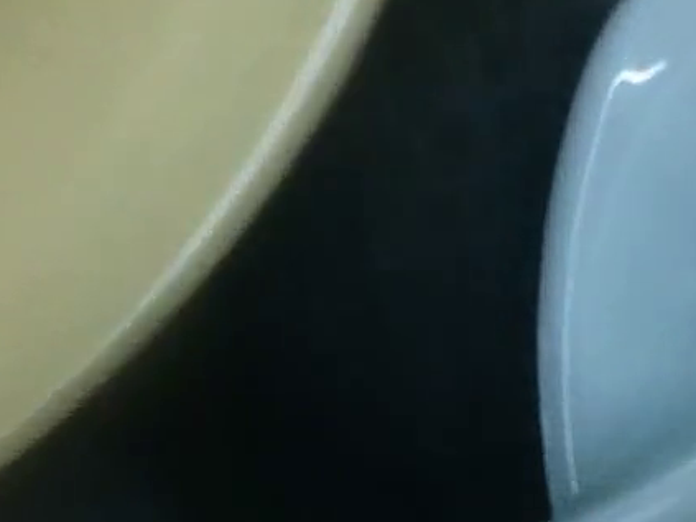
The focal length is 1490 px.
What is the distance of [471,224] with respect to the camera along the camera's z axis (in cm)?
22.3

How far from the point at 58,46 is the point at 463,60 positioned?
58mm

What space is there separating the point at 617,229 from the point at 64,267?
7.3cm

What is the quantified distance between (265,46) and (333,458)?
83 mm

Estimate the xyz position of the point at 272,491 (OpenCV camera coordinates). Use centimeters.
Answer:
(-1.2, 3.6, 23.0)

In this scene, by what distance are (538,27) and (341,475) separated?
74mm

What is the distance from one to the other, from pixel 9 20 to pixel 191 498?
0.248 ft

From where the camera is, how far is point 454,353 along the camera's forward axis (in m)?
0.224

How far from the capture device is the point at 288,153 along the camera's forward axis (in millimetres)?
154

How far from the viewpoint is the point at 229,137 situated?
163 millimetres

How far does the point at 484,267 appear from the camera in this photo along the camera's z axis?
223 mm

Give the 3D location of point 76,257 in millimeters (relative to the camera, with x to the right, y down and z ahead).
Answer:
(-32, 0, 180)

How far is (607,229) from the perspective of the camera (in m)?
0.201

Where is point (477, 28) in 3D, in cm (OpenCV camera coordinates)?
(1.9, -3.4, 22.4)

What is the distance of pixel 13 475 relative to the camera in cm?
23.8

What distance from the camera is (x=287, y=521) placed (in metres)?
0.230

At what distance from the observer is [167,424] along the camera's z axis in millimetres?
233
